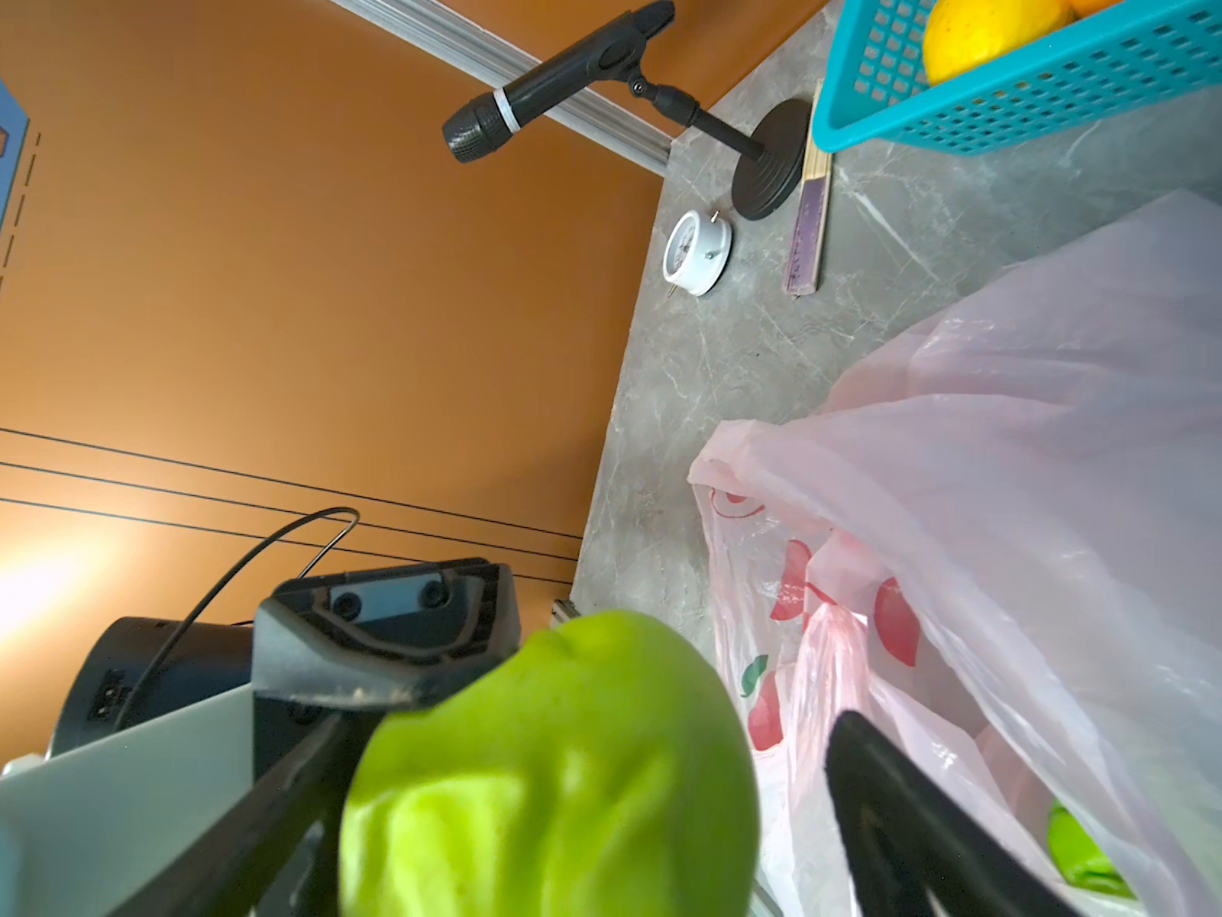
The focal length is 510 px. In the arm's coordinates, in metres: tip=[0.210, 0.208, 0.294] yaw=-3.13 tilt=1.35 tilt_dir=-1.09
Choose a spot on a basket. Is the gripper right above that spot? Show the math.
Basket: pixel (1144, 52)
Where the gripper would land: (1025, 759)
Gap right in the picture ≈ 0.119 m
Gap up in the picture ≈ 0.252 m
Picture right, in the arm's axes = (cos(yaw), sin(yaw)) = (cos(-3.13), sin(-3.13)) = (-1.000, -0.012)
Picture up, in the arm's axes = (-sin(yaw), cos(yaw)) = (0.012, -1.000)
Move = gap right × picture right + gap up × picture up = 0.119 × (-1.000, -0.012) + 0.252 × (0.012, -1.000) = (-0.116, -0.253) m
Goal = tip + move = (0.210, 0.208) + (-0.116, -0.253) = (0.094, -0.045) m
Length of the move = √((-0.116)² + (-0.253)²) = 0.278 m
Lined up (within 0.02 m)? 0.278 ≥ 0.02, so no
